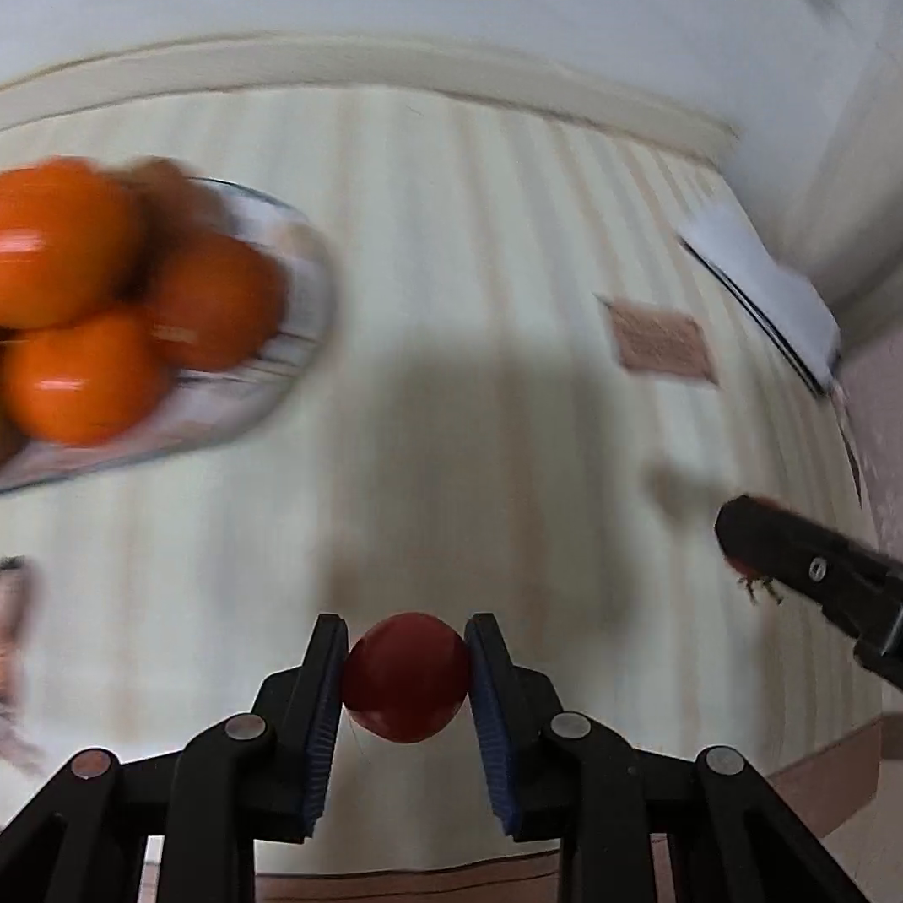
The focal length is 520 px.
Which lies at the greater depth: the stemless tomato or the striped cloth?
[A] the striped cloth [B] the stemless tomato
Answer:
[A] the striped cloth
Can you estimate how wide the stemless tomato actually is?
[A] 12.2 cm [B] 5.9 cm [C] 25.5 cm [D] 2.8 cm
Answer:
[D] 2.8 cm
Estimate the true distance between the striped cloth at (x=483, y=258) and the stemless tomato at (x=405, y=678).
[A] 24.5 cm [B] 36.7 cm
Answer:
[A] 24.5 cm
